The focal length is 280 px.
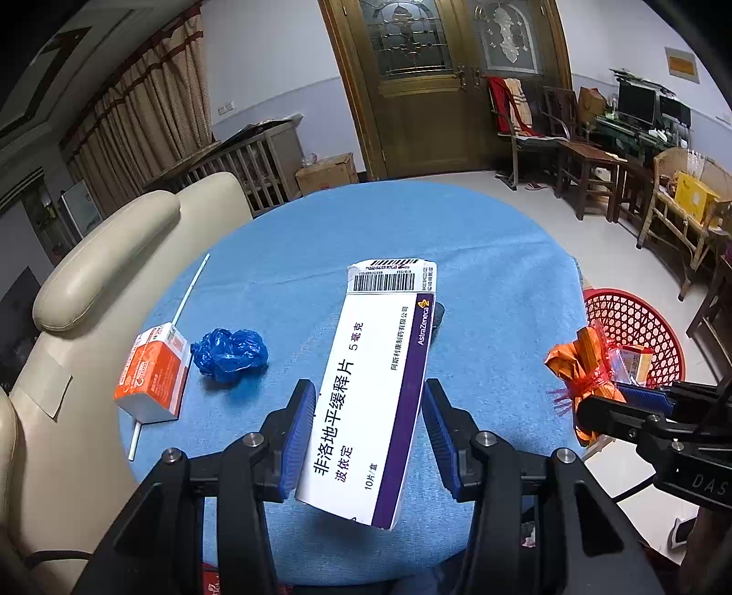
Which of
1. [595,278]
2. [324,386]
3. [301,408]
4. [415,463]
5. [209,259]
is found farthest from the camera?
[595,278]

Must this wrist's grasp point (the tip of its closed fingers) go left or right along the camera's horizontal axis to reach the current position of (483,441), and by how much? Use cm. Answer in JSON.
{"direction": "right", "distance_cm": 3.6}

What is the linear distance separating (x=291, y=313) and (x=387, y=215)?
305mm

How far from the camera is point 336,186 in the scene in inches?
85.58

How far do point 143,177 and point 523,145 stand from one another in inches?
155.57

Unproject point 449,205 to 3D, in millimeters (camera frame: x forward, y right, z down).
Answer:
(554, 182, -234)

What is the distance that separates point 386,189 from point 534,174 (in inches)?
93.83

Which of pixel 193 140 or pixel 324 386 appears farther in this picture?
pixel 193 140

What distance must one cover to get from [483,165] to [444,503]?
2941 mm

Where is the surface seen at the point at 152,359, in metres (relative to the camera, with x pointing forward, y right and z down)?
(0.293, -0.285, 0.061)

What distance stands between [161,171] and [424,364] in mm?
3628

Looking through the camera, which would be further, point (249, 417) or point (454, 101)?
point (454, 101)

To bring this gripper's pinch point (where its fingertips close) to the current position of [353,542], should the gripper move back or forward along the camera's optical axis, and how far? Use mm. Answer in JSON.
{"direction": "forward", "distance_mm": 46}

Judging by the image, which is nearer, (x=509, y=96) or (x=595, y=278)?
(x=595, y=278)

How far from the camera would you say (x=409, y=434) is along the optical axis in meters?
0.099

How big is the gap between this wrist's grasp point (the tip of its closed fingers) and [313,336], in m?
0.238

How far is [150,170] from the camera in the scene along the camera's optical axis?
2.247 meters

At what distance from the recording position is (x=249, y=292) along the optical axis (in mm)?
476

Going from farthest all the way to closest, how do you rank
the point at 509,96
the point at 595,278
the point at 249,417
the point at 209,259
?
the point at 509,96, the point at 595,278, the point at 209,259, the point at 249,417

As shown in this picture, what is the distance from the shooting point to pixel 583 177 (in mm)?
1282

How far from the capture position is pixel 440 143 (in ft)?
7.421

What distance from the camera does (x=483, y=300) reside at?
338 millimetres

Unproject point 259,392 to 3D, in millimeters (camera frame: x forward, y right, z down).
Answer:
(313, -128, 94)

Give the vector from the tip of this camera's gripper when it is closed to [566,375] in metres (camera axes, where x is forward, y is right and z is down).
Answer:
(0.001, 0.118, 0.001)

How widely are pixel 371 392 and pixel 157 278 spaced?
726 millimetres

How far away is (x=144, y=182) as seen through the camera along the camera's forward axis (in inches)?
92.23

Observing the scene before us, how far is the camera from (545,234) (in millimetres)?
415
